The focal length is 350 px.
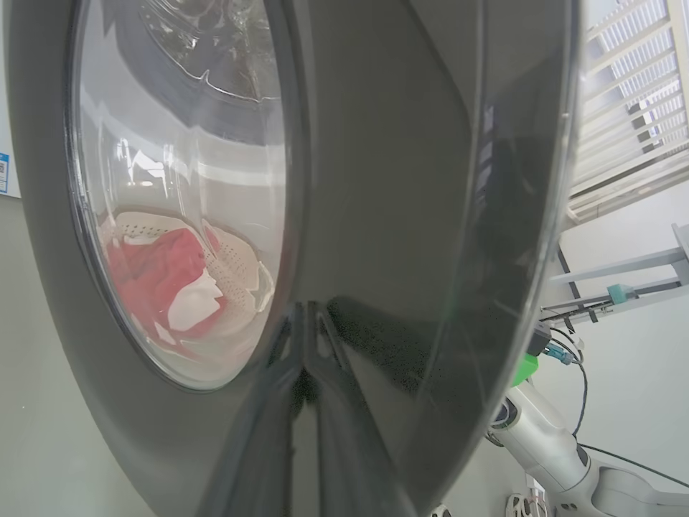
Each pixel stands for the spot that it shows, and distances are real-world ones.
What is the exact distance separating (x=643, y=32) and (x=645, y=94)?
0.44m

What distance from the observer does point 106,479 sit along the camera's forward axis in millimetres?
490

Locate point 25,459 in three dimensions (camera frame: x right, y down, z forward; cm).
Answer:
(-45.6, 28.9, 42.9)

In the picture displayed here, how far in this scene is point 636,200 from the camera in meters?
2.46

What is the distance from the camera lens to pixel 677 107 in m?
1.77

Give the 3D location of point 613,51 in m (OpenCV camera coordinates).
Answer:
(1.136, -0.874, 1.520)

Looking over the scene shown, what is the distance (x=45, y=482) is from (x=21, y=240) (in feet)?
1.25

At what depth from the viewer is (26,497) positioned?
414mm

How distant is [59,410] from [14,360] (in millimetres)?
102

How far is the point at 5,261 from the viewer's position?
0.49 m

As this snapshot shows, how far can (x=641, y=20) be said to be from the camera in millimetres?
1352

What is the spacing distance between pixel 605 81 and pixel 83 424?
7.529ft

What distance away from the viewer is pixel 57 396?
0.48 m

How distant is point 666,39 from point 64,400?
2.23 m

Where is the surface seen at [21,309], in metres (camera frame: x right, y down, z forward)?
(-0.508, 0.079, 0.490)

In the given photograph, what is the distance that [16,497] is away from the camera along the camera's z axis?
1.333ft

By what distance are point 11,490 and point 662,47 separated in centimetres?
234.5

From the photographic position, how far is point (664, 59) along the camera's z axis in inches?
59.44
